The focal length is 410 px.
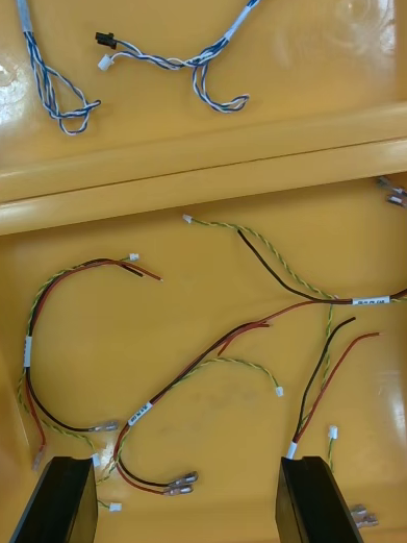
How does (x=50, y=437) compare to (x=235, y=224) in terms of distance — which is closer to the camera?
(x=235, y=224)

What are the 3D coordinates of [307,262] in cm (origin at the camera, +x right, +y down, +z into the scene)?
(6.6, -0.6, 26.6)

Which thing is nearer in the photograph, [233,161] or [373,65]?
[233,161]

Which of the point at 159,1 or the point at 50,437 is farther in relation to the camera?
the point at 50,437

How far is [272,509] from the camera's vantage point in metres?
0.31

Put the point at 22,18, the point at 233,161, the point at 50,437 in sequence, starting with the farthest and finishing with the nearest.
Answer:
the point at 50,437
the point at 22,18
the point at 233,161

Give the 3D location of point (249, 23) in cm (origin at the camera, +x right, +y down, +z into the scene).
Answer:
(2.6, -13.9, 23.0)

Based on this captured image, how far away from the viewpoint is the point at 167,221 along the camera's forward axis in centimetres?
26.0

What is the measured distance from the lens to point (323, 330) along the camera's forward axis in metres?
0.28

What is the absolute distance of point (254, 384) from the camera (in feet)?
0.94

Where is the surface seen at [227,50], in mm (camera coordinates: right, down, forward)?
(14, -126, 233)

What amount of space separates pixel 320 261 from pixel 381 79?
11.1cm

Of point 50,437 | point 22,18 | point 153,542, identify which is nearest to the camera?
point 22,18

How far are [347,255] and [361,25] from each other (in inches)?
5.22

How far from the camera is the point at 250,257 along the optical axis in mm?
265

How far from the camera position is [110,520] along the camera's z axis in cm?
31.7

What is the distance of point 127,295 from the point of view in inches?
10.68

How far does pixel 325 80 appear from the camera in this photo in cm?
23.8

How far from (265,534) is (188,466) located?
0.280ft

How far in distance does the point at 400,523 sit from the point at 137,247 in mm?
290

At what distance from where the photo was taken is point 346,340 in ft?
0.92

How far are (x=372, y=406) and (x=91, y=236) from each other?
226 millimetres

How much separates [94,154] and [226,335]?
0.15 m
